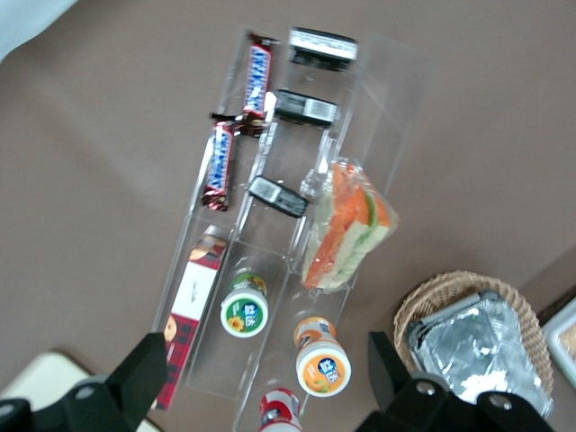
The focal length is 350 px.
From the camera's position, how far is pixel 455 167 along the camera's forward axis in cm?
55.7

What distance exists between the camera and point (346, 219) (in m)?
0.317

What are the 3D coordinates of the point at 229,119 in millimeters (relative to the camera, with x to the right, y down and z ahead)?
(-89, -138, 490)

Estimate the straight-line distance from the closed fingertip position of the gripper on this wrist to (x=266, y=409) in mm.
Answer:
310

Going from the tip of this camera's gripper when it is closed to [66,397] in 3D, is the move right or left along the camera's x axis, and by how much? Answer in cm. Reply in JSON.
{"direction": "left", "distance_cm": 5.3}

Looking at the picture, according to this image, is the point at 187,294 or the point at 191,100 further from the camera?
the point at 191,100

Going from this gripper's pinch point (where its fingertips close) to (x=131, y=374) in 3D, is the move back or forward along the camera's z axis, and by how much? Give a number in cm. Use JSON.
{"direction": "back", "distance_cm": 4.7}

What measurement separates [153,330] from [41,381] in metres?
0.210

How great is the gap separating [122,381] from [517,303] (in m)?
0.593

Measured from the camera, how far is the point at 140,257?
555mm

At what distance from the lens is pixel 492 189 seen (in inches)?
22.24

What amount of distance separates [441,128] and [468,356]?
1.201 feet

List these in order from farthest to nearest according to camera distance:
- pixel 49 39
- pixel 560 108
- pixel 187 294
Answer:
pixel 560 108
pixel 49 39
pixel 187 294

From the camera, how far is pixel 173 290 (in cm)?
56.4

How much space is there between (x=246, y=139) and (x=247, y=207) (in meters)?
0.104

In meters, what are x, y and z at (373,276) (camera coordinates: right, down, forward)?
(0.137, 0.101, 0.579)

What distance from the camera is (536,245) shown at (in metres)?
0.583

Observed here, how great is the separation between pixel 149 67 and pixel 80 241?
29.2 centimetres

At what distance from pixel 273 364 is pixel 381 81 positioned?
0.492 metres

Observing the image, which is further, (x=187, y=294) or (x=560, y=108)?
(x=560, y=108)

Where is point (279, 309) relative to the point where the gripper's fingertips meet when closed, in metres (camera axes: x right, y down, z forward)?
(-0.011, 0.100, 0.418)

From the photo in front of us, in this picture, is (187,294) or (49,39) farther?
(49,39)

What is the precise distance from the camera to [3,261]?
1.793 ft

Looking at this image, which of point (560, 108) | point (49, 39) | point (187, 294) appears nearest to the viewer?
point (187, 294)

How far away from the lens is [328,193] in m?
0.354

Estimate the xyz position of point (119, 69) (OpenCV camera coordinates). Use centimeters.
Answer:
(-25.7, -21.9, 51.2)

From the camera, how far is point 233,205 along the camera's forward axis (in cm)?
54.4
